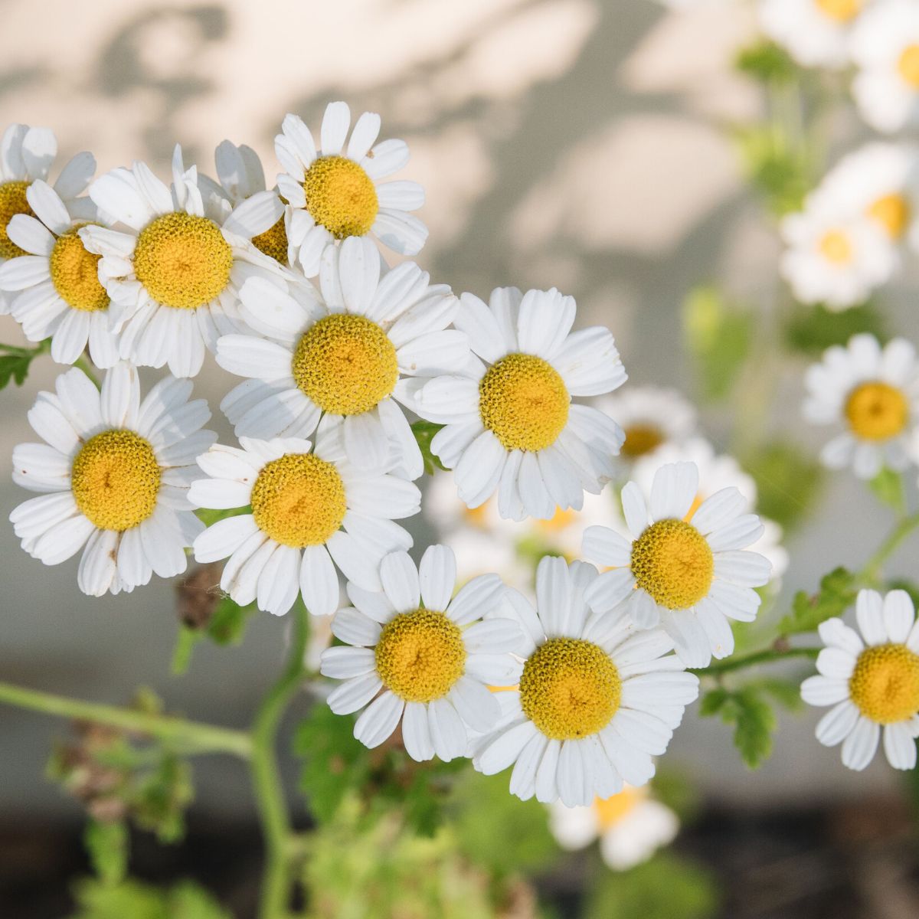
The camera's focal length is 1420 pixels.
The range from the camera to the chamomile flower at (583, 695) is 11.8 cm.
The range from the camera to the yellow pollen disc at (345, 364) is 11.2 cm.
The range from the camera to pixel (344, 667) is 11.5 cm.
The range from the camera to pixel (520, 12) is 16.8 cm.
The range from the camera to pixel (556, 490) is 11.5 cm.
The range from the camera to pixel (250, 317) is 11.2 cm.
